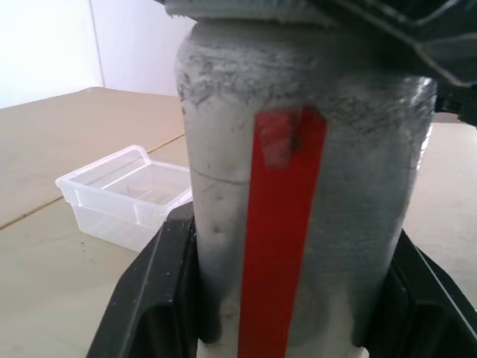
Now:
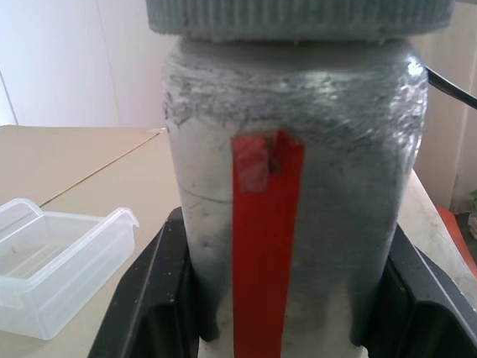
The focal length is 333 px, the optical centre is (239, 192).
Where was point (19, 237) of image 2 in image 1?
[132, 178]
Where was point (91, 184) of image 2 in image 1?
[178, 145]
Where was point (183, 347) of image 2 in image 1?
on the gripper
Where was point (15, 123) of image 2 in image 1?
[103, 85]
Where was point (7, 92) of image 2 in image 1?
[99, 57]
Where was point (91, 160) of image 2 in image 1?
[175, 124]
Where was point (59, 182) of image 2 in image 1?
[149, 140]
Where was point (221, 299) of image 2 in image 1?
on the gripper
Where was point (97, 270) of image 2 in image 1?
hidden
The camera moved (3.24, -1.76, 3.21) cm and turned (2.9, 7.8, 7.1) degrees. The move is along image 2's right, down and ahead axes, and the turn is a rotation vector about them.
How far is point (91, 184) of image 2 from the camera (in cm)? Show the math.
In image 1: (178, 145)
Lens distortion: small
Without the rotation = (178, 145) rotated by (-2.9, -7.8, -7.1) degrees = (126, 172)
Shift in x = 126 − 91 = 35 px
Pixels from centre = 126 − 239 = -113 px
Depth = (focal length × move right − pixels from centre × move ahead) / shift = (333 × 3.24 − (-113) × 3.21) / 35 = (1078.92 − (-362.73)) / 35 = 1441.65 / 35 = 41.2 cm
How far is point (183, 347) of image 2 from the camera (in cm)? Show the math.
In image 1: it moves with the camera, so can't triangulate
Depth by eye ≈ 6.3 cm
